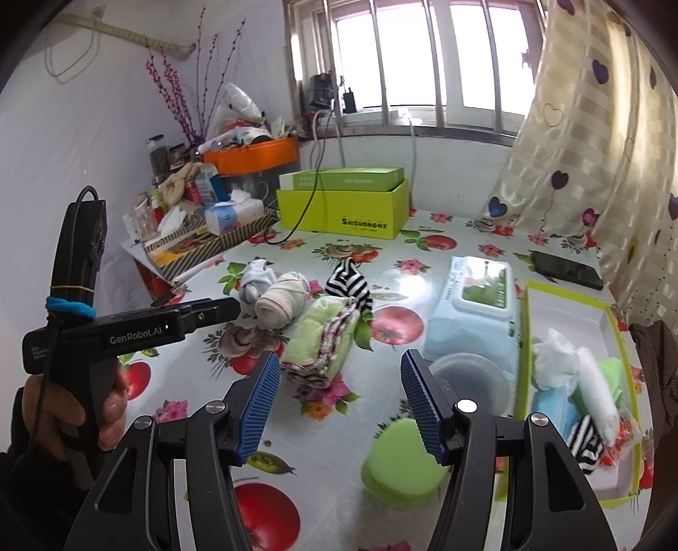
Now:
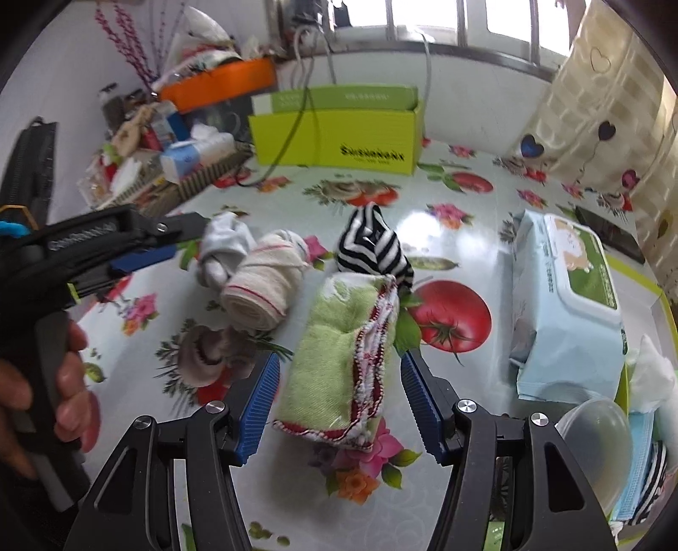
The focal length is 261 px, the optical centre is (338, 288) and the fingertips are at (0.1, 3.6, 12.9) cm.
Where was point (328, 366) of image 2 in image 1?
[310, 337]
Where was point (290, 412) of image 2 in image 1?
[286, 355]
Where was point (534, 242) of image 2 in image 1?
[449, 274]
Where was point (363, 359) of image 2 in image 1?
[328, 332]
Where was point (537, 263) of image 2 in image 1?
[444, 286]
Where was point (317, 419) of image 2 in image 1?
[299, 359]
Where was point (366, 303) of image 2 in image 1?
[336, 310]
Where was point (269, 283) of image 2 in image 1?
[284, 298]
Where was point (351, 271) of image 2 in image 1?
[331, 295]
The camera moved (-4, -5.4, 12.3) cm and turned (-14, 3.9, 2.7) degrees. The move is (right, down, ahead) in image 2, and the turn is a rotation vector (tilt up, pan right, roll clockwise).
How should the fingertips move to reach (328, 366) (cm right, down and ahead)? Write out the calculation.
Same point in image 1: (310, 337)
Lens distortion: small
Without the rotation = (310, 337) rotated by (14, -3.9, -2.7) degrees = (293, 274)
Shift in y = 274 − 366 = -92 px
Pixels from centre = 274 − 288 = -14 px
Depth = (focal length × move down − pixels from centre × move ahead) / shift = (261 × (-5.4) − (-14) × 12.3) / (-92) = (-1409.4 − (-172.2)) / (-92) = -1237.2 / (-92) = 13.4 cm
Right of the camera ≈ -0.5 cm
Down from the camera ≈ 4.2 cm
From the fingertips = (right, down, depth) − fingertips = (-0.5, 4.2, 13.4) − (0.1, 3.6, 12.9) = (-0.6, 0.6, 0.5) cm
If I closed now, would that point be between the fingertips? yes
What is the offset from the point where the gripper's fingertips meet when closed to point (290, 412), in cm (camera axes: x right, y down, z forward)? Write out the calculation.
Same point in image 1: (286, 355)
Lens distortion: small
Without the rotation = (286, 355) rotated by (14, -3.9, -2.7) degrees = (271, 293)
Shift in y = 293 − 412 = -119 px
Pixels from centre = 293 − 288 = 5 px
Depth = (focal length × move down − pixels from centre × move ahead) / shift = (261 × (-5.4) − 5 × 12.3) / (-119) = (-1409.4 − 61.5) / (-119) = -1470.9 / (-119) = 12.4 cm
Right of the camera ≈ -2.5 cm
Down from the camera ≈ 6.5 cm
From the fingertips = (right, down, depth) − fingertips = (-2.5, 6.5, 12.4) − (0.1, 3.6, 12.9) = (-2.6, 2.9, -0.5) cm
If I closed now, would that point be between the fingertips? no
